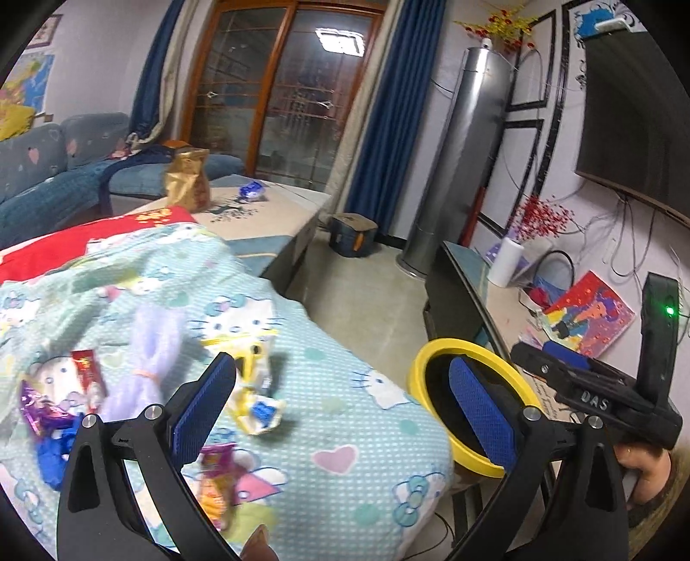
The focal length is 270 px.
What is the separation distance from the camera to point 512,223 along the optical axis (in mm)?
1297

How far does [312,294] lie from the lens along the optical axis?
4.584 ft

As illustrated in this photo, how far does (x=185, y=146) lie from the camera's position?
185.5 cm

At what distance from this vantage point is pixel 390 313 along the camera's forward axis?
1421 mm

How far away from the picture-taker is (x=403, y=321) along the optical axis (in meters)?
1.379

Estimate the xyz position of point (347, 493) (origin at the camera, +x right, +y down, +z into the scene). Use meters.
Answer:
(0.003, 0.157, 0.154)

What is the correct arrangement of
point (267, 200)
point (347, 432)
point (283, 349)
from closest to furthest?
point (347, 432), point (283, 349), point (267, 200)

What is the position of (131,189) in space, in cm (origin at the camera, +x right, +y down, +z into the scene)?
(-140.3, -62.2, 125.0)

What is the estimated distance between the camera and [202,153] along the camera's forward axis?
0.823 m

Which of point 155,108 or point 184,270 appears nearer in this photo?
point 184,270

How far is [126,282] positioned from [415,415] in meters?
0.392

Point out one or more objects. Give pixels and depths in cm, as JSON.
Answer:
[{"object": "bedspread", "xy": [345, 414], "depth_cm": 21.8}]

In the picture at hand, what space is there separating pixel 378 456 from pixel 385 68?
2.168 metres

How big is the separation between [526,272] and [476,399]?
4.013ft

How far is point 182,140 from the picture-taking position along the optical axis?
2.021 metres

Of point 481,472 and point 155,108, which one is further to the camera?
point 155,108

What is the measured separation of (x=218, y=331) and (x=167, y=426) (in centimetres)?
22.5

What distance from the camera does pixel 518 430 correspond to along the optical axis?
57 millimetres
